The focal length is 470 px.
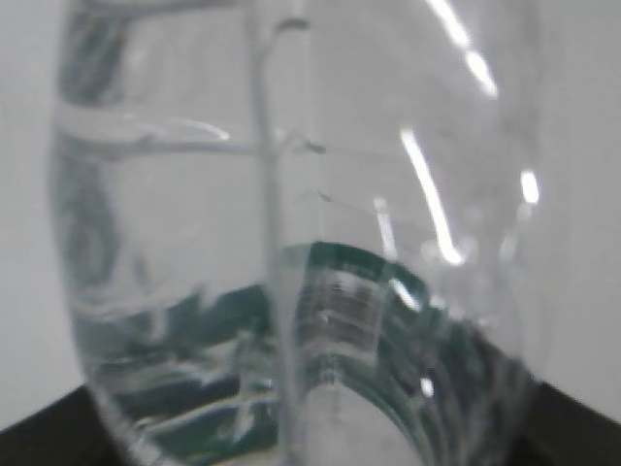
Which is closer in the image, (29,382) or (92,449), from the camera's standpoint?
(92,449)

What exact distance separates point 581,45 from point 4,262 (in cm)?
42.0

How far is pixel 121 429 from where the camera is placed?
7.0cm

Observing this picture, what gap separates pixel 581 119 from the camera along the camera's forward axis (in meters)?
0.32

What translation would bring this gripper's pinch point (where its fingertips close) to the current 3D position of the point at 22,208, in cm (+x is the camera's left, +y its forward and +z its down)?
(20.9, 22.7, -3.1)

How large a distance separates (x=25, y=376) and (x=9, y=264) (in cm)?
8.1

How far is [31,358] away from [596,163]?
41.3cm

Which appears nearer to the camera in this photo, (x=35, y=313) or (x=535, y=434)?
(x=535, y=434)

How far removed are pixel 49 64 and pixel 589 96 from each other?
16.17 inches

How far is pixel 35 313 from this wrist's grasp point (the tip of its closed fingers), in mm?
315

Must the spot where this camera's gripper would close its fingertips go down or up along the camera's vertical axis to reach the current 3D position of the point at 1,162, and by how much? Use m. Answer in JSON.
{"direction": "up", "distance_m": 0.062}

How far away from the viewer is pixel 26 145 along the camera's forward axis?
35.8cm

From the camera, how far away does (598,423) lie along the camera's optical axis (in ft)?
0.22

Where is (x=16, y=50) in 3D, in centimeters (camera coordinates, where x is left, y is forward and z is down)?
(21.8, 35.3, -12.1)

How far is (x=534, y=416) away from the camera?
0.229 ft

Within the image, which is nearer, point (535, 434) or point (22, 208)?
point (535, 434)

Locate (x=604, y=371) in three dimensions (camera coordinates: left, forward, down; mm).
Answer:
(-185, 304, 99)

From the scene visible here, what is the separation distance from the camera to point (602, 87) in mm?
320

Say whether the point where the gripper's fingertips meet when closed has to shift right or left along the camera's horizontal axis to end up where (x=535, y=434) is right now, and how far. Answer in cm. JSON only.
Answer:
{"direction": "right", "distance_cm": 3.1}

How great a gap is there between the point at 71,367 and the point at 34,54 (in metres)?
0.25

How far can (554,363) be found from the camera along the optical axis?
30.1 cm

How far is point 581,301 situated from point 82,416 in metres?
0.31

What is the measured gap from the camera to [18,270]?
340 mm

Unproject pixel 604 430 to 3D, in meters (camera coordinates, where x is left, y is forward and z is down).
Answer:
(-0.040, 0.065, 0.029)

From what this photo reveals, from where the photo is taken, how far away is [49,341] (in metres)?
0.37
